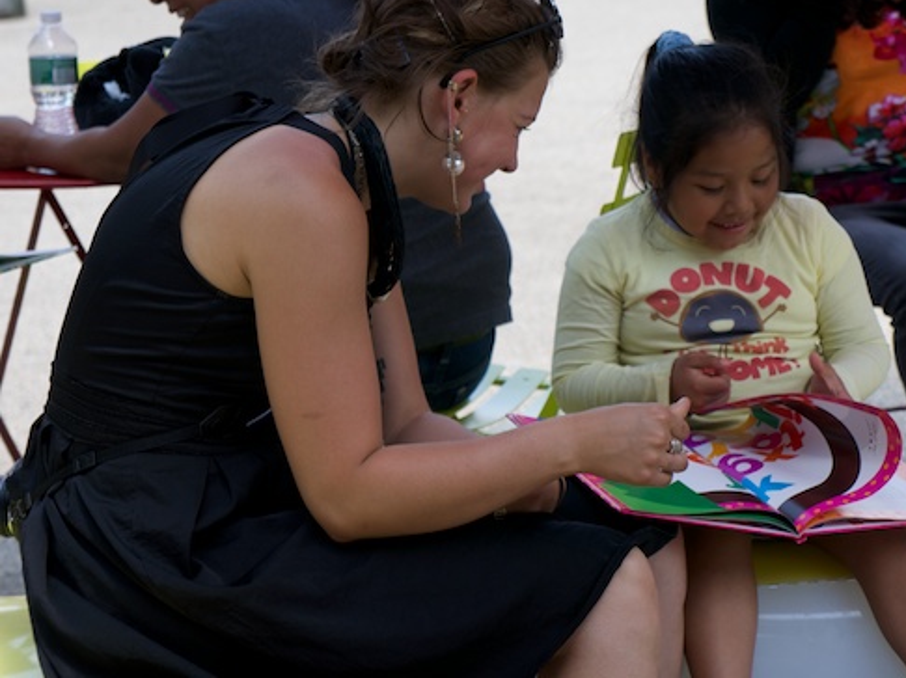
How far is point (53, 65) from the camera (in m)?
3.80
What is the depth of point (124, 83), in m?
3.55
